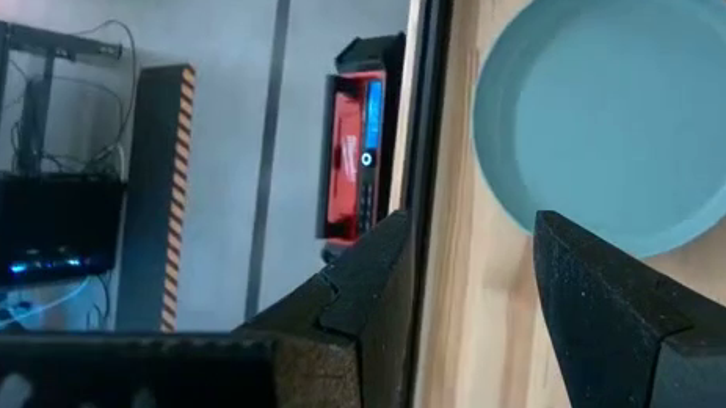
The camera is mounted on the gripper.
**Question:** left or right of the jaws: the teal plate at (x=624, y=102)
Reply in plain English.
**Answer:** Measured against the claw, the teal plate lies right.

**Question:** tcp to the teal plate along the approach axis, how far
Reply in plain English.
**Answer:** Along the gripper's pointing direction, the teal plate lies ahead of the fingertips by 22.5 centimetres.

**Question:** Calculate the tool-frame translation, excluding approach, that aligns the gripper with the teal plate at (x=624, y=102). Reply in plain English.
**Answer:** To center the teal plate at (x=624, y=102) on the tool axis, the gripper moves 11.3 centimetres right and 3.1 centimetres down.

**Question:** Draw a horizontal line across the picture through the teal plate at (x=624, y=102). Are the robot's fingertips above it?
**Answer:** No.

